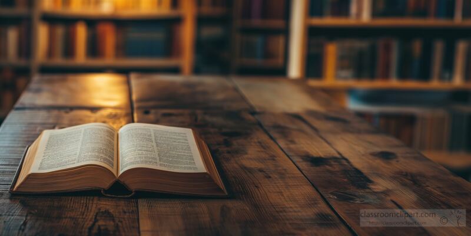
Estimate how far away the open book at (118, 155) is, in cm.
107.6
